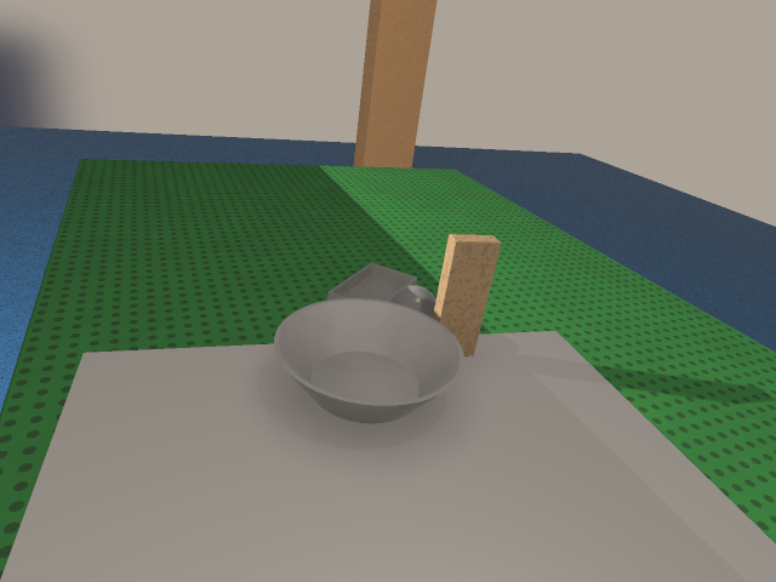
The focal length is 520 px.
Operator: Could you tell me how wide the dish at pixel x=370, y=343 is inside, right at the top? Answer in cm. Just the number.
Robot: 12.5
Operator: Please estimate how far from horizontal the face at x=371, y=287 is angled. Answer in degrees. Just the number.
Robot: 0
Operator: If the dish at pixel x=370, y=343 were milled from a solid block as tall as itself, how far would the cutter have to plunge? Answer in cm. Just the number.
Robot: 3.3
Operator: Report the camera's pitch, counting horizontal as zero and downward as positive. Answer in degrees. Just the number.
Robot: 27
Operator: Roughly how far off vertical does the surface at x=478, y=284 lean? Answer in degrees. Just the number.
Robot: 0
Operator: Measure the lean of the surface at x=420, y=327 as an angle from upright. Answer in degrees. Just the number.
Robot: 34
